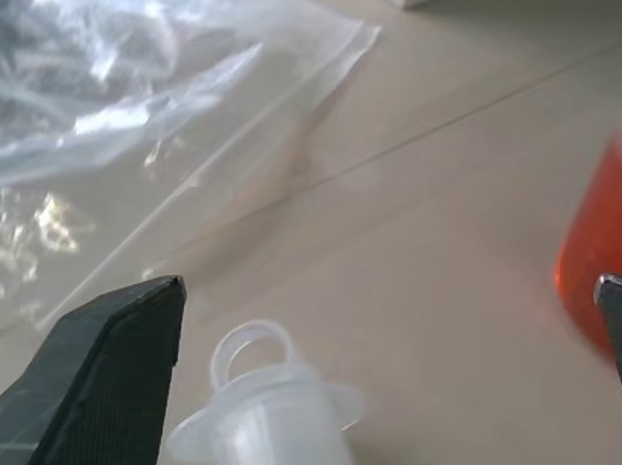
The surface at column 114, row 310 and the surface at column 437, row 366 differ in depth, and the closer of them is the surface at column 114, row 310.
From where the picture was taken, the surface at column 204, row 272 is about 8.1 inches away.
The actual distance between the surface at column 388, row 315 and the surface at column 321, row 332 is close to 0.9 inches.
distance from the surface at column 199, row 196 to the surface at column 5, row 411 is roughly 6.5 inches
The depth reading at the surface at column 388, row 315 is 7.6 inches.
